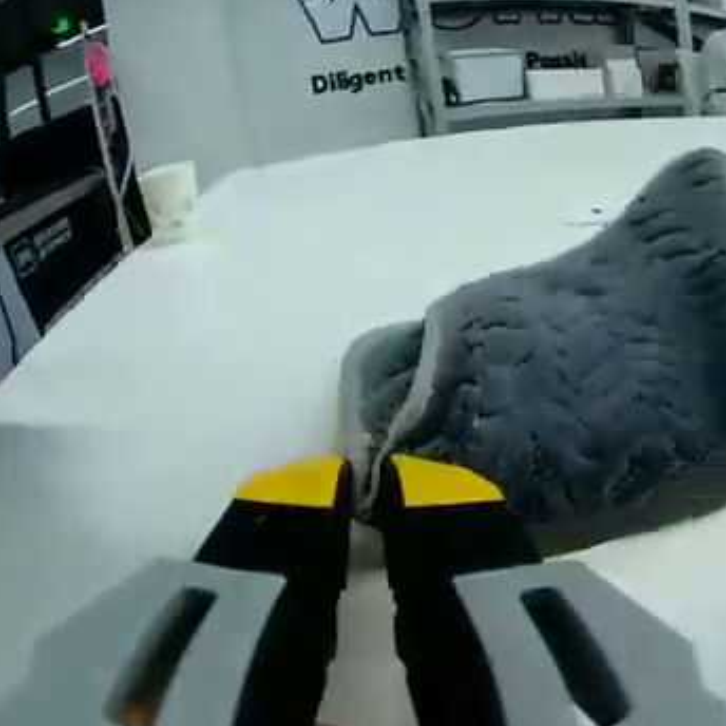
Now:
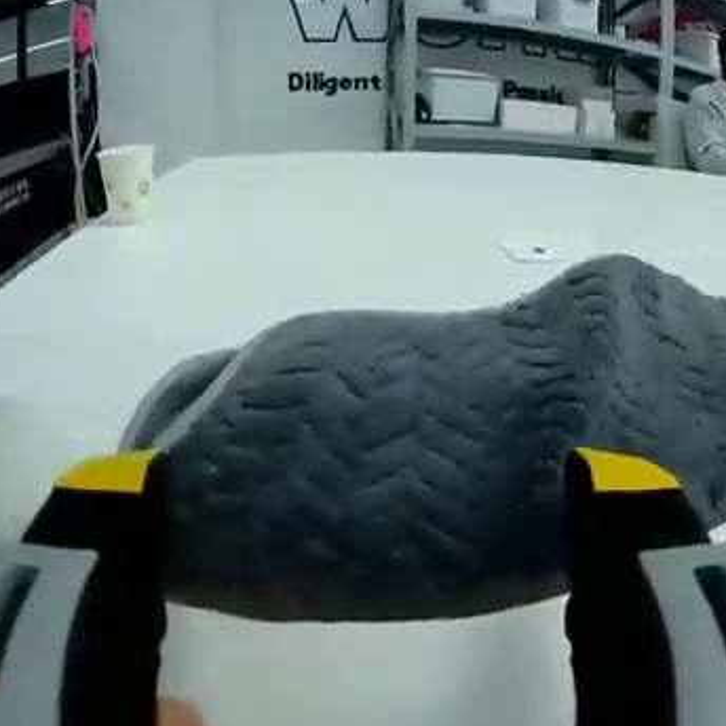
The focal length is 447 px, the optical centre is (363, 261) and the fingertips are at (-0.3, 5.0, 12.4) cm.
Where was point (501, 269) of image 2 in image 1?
[565, 233]
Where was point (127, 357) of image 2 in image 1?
[202, 370]
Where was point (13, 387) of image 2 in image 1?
[86, 415]
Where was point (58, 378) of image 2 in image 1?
[132, 401]
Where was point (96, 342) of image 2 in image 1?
[167, 360]
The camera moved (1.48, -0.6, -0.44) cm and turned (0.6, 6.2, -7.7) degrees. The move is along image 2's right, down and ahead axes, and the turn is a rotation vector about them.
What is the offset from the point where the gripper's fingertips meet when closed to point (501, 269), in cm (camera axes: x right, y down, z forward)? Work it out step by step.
Same point in image 1: (565, 233)
Lens distortion: too large to triangulate
Estimated depth ≈ 35.2 cm
Right of the camera ≈ 11.2 cm
Down from the camera ≈ 0.6 cm
From the fingertips = (right, down, depth) − fingertips = (11.2, 0.6, 35.2) − (-0.3, 5.0, 12.4) = (11.5, -4.4, 22.8) cm
Would the fingertips close on that exact spot? no
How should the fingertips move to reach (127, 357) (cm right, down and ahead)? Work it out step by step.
Same point in image 1: (202, 370)
Lens distortion: too large to triangulate
Estimated depth ≈ 23.0 cm
Right of the camera ≈ -13.7 cm
Down from the camera ≈ 5.6 cm
From the fingertips = (right, down, depth) − fingertips = (-13.7, 5.6, 23.0) − (-0.3, 5.0, 12.4) = (-13.4, 0.6, 10.6) cm
Would the fingertips close on that exact spot? no
